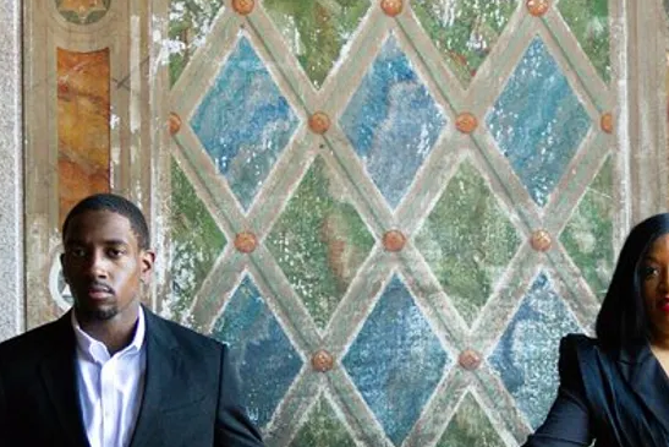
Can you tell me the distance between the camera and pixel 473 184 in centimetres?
500

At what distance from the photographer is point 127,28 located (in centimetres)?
494

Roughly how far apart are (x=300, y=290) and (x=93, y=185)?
2.46 ft

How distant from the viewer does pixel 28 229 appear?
489 cm

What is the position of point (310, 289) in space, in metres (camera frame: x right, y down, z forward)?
(-0.08, 0.22, 4.96)

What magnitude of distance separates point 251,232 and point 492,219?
797mm

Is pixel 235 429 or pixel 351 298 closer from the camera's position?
pixel 235 429

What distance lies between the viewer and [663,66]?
5.03 metres

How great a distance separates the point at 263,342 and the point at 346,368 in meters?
0.28

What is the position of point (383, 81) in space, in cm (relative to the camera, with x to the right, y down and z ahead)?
(16, -47, 500)

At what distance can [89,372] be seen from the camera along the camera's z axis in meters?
3.37

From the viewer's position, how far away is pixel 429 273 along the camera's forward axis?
4983 mm

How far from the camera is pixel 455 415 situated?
4.98m

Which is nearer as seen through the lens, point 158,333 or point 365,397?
point 158,333

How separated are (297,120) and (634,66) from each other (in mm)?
1135

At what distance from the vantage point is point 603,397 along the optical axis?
11.6 feet

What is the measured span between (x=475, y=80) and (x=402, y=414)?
1.13m

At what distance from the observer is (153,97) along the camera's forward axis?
194 inches

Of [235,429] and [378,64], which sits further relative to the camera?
[378,64]

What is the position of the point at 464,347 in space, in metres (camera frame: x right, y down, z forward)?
(0.43, 0.41, 4.98)

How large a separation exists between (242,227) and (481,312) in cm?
83
